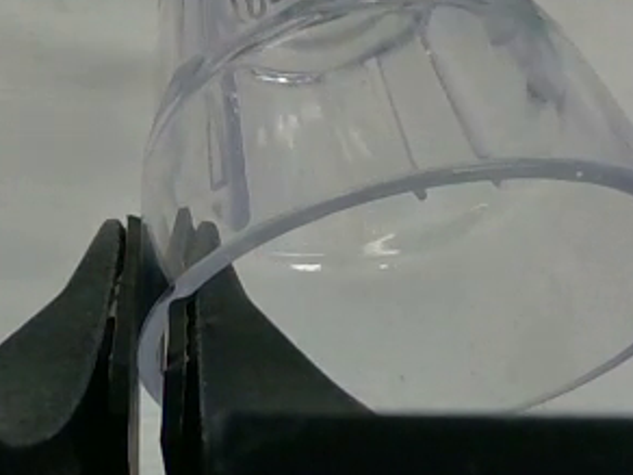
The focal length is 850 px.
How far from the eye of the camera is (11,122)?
0.300 m

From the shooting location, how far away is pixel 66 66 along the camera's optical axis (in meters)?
0.304

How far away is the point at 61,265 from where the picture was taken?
0.309 meters

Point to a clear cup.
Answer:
(410, 122)

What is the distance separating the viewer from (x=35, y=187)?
304 mm

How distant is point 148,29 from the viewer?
0.311m

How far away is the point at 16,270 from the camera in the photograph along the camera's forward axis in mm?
304

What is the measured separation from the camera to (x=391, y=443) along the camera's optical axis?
0.034m

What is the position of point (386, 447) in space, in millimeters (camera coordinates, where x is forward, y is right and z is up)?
(34, 3, -8)

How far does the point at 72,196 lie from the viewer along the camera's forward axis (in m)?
0.308
